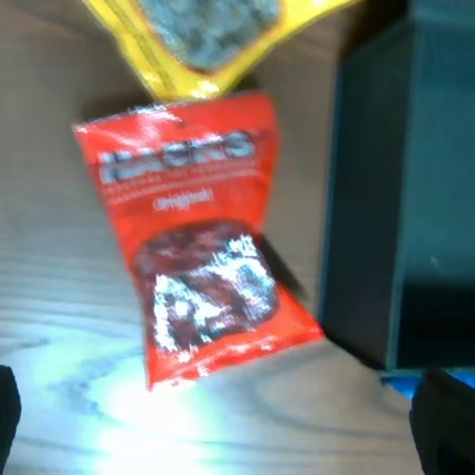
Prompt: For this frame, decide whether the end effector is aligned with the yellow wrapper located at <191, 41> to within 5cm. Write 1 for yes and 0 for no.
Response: 0

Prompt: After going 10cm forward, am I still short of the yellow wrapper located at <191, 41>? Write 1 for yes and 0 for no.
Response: 1

